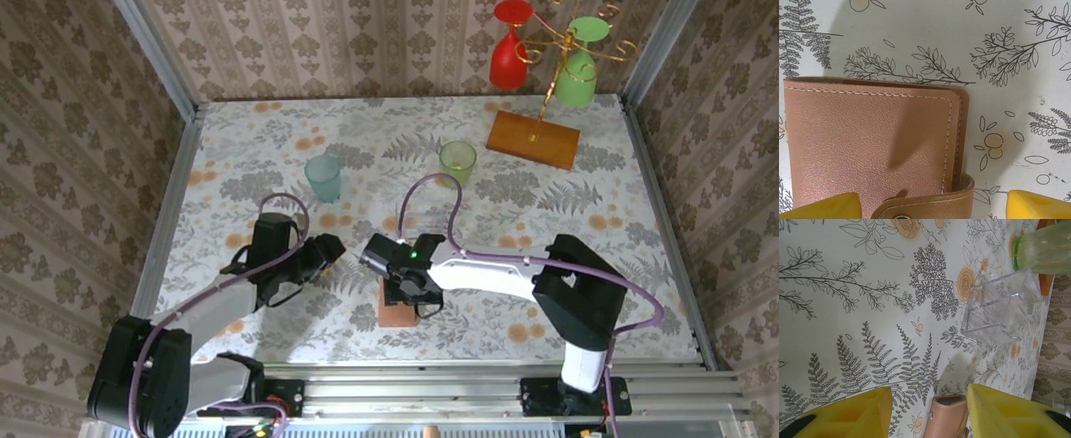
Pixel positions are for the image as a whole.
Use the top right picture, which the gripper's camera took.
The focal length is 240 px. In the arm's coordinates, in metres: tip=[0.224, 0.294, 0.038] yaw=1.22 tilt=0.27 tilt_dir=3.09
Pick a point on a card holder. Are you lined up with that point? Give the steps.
Card holder: pixel (868, 144)
Going straight down, the gripper lands at: (934, 202)
Offset right in the picture ≈ -0.026 m
Offset up in the picture ≈ 0.022 m
Picture right, in the arm's axes = (cos(yaw), sin(yaw)) = (cos(1.22), sin(1.22)) = (0.344, 0.939)
Picture up, in the arm's axes = (-sin(yaw), cos(yaw)) = (-0.939, 0.344)
Move = offset right × picture right + offset up × picture up = -0.026 × (0.344, 0.939) + 0.022 × (-0.939, 0.344) = (-0.030, -0.017) m
Goal = tip + move = (0.224, 0.294) + (-0.030, -0.017) = (0.194, 0.277) m
Length of the move = √((-0.030)² + (-0.017)²) = 0.034 m
Lined up (within 0.02 m)? 0.034 ≥ 0.02, so no
